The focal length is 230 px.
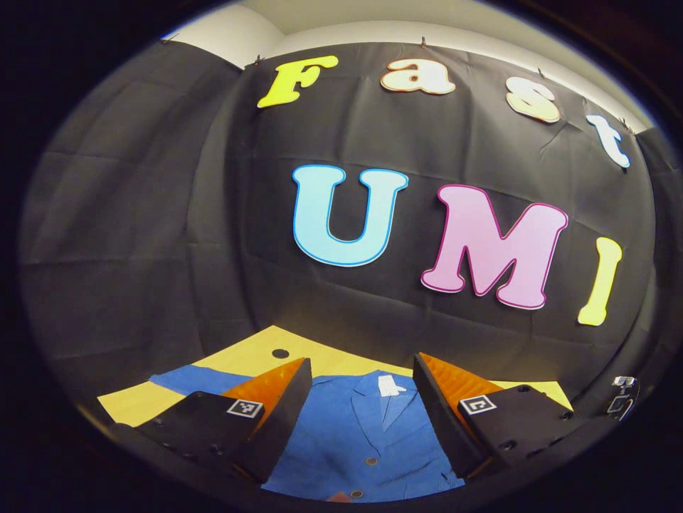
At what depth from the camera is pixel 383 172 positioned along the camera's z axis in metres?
0.566

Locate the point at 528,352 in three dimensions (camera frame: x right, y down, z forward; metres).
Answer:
(0.564, 0.330, 0.455)

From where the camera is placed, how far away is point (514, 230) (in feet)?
1.472

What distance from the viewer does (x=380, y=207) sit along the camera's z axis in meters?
0.581

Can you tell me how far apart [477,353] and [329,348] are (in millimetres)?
494

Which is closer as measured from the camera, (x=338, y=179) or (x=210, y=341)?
(x=338, y=179)

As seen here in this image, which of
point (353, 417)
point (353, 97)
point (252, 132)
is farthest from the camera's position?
point (252, 132)

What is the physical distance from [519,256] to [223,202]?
102.8 cm

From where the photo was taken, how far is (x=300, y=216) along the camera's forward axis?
67.4 centimetres

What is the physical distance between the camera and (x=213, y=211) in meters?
0.813

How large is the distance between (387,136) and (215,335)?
1129mm

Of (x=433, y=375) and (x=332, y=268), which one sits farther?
(x=332, y=268)

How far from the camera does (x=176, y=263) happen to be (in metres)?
0.759

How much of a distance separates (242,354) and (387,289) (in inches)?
20.23

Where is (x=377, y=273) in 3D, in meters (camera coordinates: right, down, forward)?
(0.099, 0.052, 0.618)

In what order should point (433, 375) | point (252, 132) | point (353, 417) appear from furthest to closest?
1. point (252, 132)
2. point (353, 417)
3. point (433, 375)

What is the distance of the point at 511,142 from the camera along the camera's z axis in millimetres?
411

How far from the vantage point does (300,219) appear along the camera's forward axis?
67.5 cm

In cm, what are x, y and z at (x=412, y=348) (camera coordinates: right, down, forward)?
(21.5, 32.4, 62.5)

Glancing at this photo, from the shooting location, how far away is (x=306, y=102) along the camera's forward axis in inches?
24.45

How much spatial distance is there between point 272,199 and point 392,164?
402 mm

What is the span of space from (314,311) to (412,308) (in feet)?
1.050

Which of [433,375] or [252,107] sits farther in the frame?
[252,107]
